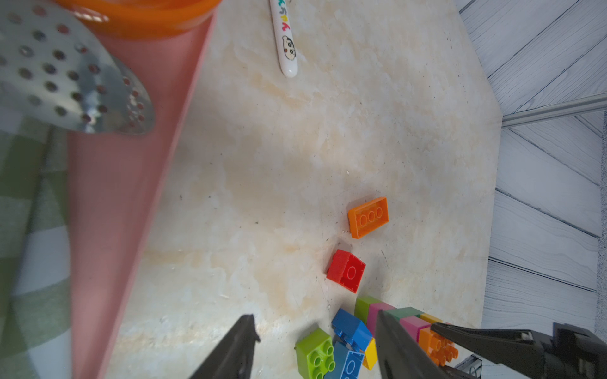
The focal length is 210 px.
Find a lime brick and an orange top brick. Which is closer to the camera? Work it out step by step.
Lime brick: at (315, 348), depth ≈ 19.9 cm
Orange top brick: at (367, 216), depth ≈ 25.0 cm
Depths: 19.9 < 25.0
Closer: lime brick
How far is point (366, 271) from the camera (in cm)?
27.2
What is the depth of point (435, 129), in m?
0.383
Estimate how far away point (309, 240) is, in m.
0.213
